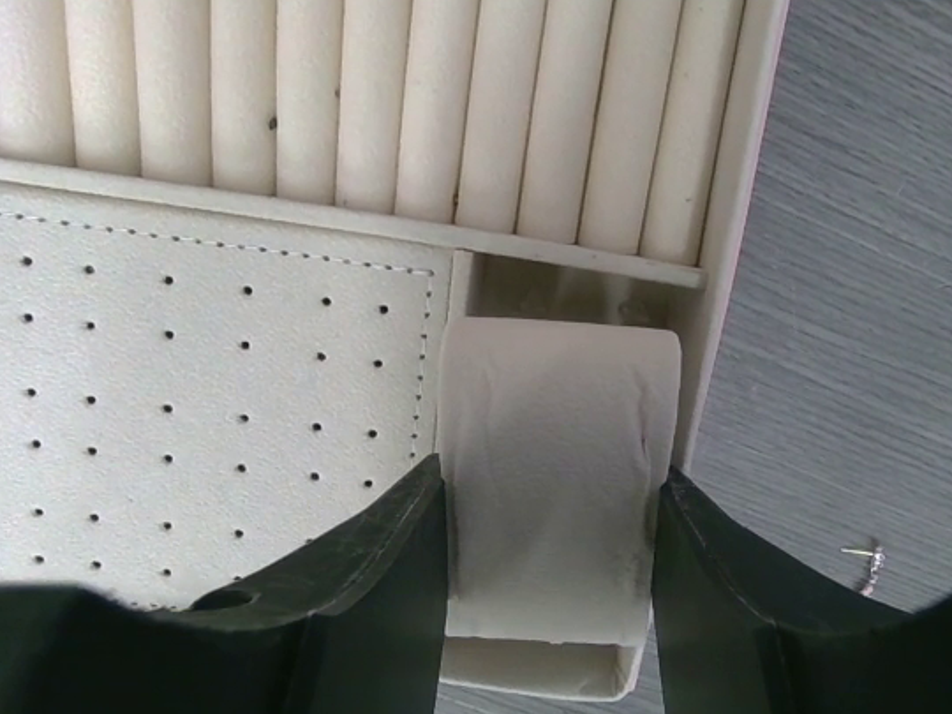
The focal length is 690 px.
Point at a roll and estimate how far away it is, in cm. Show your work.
Location: (104, 4)
Endpoints: (72, 76), (135, 72)
Size in the image = √((135 − 72)² + (76 − 72)²) = 63 px
Real size ≈ 1.2 cm
Depth = focal length × real size ÷ size in the image = 690 × 1.2 ÷ 63 = 13.1 cm
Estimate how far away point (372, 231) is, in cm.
14.0
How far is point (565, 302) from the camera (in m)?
0.156
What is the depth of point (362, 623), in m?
0.078
